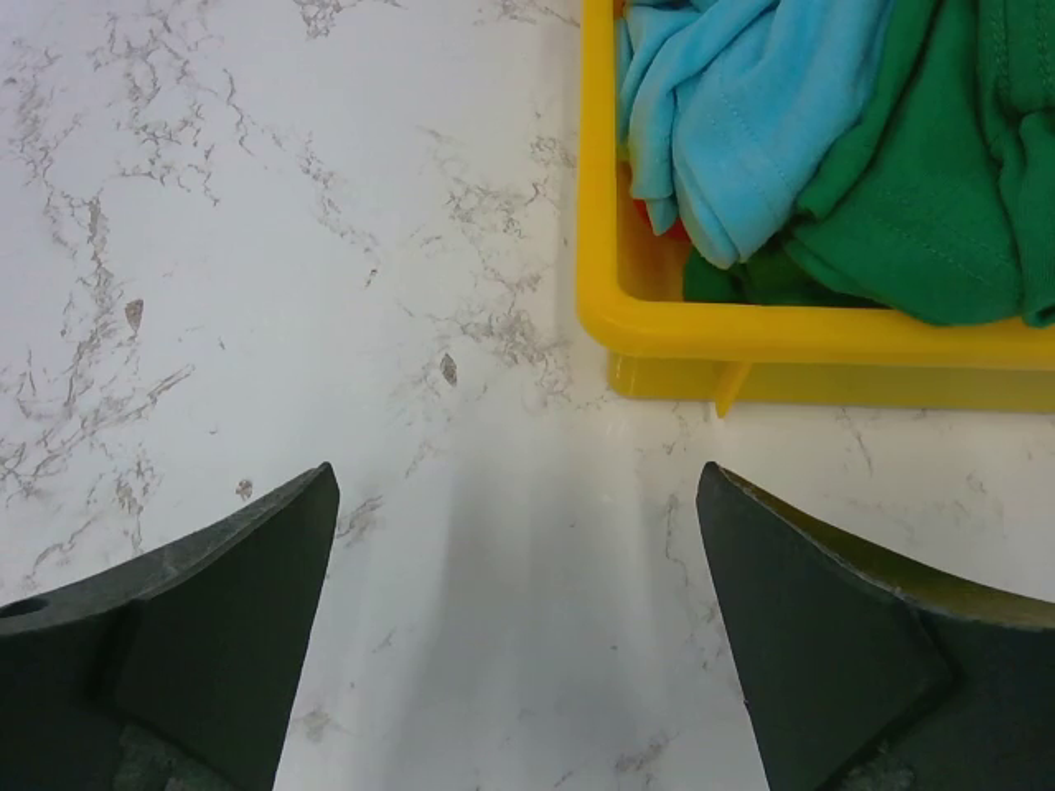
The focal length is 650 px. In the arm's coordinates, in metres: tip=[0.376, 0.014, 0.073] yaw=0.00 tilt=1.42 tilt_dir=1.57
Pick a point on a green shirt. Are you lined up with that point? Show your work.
Green shirt: pixel (940, 182)
Going straight down, the gripper lands at: (519, 566)
Error right in the picture ≈ 0.100 m
Error up in the picture ≈ 0.059 m
Picture right, in the arm's axes = (cos(yaw), sin(yaw)) = (cos(0.00), sin(0.00)) = (1.000, 0.000)
Picture up, in the arm's axes = (-sin(yaw), cos(yaw)) = (0.000, 1.000)
Move = error right * picture right + error up * picture up = 0.100 * (1.000, 0.000) + 0.059 * (0.000, 1.000) = (0.100, 0.059) m
Target = tip + move = (0.376, 0.014) + (0.100, 0.059) = (0.476, 0.073) m
Length of the move = sqrt(0.100^2 + 0.059^2) = 0.116 m
Lined up (within 0.02 m)? 0.116 >= 0.02, so no
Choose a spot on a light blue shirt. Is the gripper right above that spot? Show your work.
Light blue shirt: pixel (742, 116)
Going straight down, the gripper lands at: (519, 566)
Error right in the picture ≈ 0.063 m
Error up in the picture ≈ 0.096 m
Picture right, in the arm's axes = (cos(yaw), sin(yaw)) = (cos(0.00), sin(0.00)) = (1.000, 0.000)
Picture up, in the arm's axes = (-sin(yaw), cos(yaw)) = (0.000, 1.000)
Move = error right * picture right + error up * picture up = 0.063 * (1.000, 0.000) + 0.096 * (0.000, 1.000) = (0.063, 0.096) m
Target = tip + move = (0.376, 0.014) + (0.063, 0.096) = (0.439, 0.110) m
Length of the move = sqrt(0.063^2 + 0.096^2) = 0.115 m
Lined up (within 0.02 m)? 0.115 >= 0.02, so no
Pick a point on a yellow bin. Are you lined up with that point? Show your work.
Yellow bin: pixel (792, 343)
Going straight down, the gripper lands at: (519, 566)
Error right in the picture ≈ 0.072 m
Error up in the picture ≈ 0.039 m
Picture right, in the arm's axes = (cos(yaw), sin(yaw)) = (cos(0.00), sin(0.00)) = (1.000, 0.000)
Picture up, in the arm's axes = (-sin(yaw), cos(yaw)) = (0.000, 1.000)
Move = error right * picture right + error up * picture up = 0.072 * (1.000, 0.000) + 0.039 * (0.000, 1.000) = (0.072, 0.039) m
Target = tip + move = (0.376, 0.014) + (0.072, 0.039) = (0.448, 0.053) m
Length of the move = sqrt(0.072^2 + 0.039^2) = 0.082 m
Lined up (within 0.02 m)? 0.082 >= 0.02, so no
